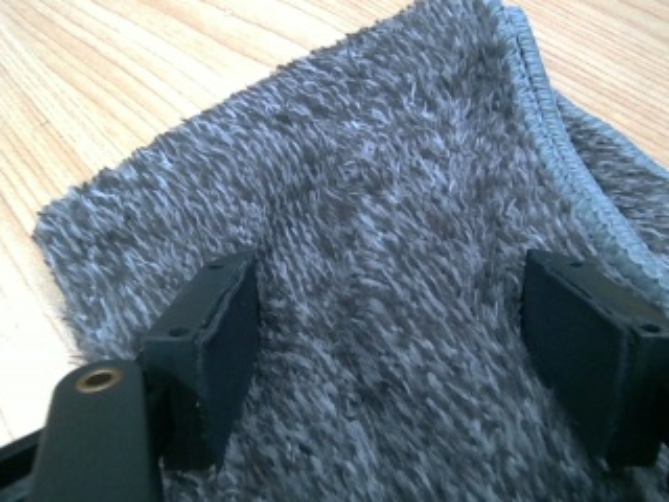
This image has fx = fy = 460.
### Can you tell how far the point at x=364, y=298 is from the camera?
around 95 millimetres

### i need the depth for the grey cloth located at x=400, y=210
around 106 millimetres

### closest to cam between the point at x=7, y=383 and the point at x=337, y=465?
the point at x=337, y=465

